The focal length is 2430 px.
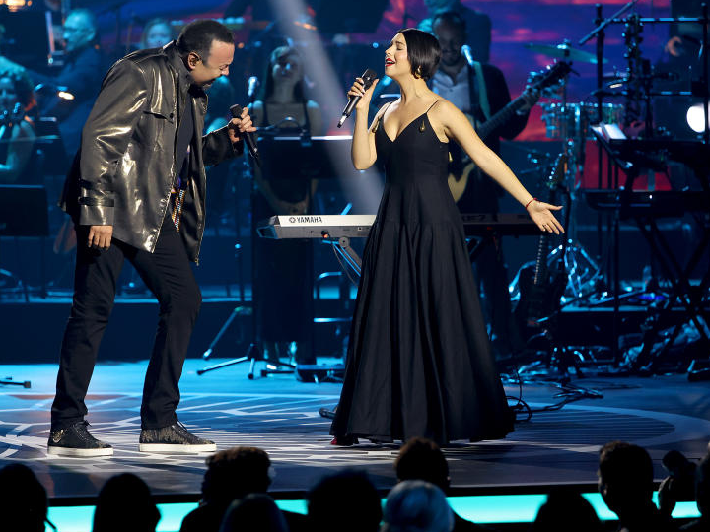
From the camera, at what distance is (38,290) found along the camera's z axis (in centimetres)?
2121

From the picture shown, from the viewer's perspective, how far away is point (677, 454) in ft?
22.8

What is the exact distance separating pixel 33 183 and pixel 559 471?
44.6ft

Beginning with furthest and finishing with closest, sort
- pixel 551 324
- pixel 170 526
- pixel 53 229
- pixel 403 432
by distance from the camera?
1. pixel 53 229
2. pixel 551 324
3. pixel 403 432
4. pixel 170 526

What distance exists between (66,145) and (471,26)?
3998 mm

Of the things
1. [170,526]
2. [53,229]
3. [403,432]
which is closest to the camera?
[170,526]

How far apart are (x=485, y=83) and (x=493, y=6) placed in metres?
7.88

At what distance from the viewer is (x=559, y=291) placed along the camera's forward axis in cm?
1589

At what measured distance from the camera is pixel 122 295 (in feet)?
66.7

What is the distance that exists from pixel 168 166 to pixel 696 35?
48.3 feet

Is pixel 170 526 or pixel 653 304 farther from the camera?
pixel 653 304

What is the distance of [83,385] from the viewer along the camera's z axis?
8776mm

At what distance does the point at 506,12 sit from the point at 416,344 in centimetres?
1519

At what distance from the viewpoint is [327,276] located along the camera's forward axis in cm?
2056

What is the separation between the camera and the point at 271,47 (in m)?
22.2

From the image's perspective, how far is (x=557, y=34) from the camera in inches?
945

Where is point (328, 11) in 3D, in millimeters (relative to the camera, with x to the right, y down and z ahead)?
(-227, -2211, 21051)

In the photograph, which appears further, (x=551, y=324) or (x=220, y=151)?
(x=551, y=324)

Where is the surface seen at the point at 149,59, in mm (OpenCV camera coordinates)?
(-750, -754, 8844)

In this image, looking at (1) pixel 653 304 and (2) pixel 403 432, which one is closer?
(2) pixel 403 432

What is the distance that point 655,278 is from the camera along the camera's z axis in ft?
62.2

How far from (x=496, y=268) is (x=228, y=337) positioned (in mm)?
3091

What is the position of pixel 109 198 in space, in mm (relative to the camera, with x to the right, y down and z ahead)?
(-852, -235, 8431)
